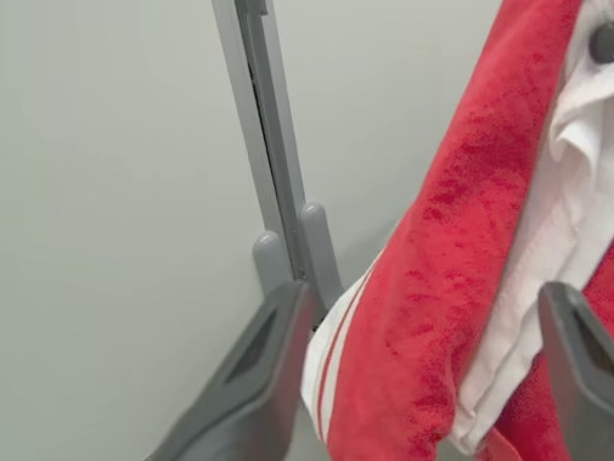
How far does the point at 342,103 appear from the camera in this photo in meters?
0.756

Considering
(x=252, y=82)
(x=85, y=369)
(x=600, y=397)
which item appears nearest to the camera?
(x=600, y=397)

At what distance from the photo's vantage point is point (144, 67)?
566 mm

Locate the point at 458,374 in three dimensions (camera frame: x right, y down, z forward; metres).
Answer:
(0.036, 0.035, 0.140)

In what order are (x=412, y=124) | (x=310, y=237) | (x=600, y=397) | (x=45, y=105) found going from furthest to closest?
(x=412, y=124) → (x=310, y=237) → (x=45, y=105) → (x=600, y=397)

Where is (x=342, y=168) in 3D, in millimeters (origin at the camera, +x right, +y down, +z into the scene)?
(47, -81, 787)

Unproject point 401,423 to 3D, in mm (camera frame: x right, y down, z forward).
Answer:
(22, 45, 136)

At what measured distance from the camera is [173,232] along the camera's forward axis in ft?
2.058

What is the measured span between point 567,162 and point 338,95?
63.8 centimetres

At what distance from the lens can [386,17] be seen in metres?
0.766

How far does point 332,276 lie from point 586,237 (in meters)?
0.685

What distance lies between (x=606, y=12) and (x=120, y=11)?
1.585ft

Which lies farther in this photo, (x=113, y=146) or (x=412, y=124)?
(x=412, y=124)

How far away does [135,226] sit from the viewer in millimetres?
597

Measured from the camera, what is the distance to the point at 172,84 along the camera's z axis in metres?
0.591

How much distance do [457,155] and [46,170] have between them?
0.460 meters

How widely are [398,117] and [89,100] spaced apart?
0.426 metres

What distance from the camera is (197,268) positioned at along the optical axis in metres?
0.659

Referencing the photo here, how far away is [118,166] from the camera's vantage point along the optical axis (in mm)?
571

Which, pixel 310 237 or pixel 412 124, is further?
pixel 412 124

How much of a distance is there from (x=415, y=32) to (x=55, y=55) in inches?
18.54

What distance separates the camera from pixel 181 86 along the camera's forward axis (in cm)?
59.8

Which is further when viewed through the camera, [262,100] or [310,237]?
[310,237]
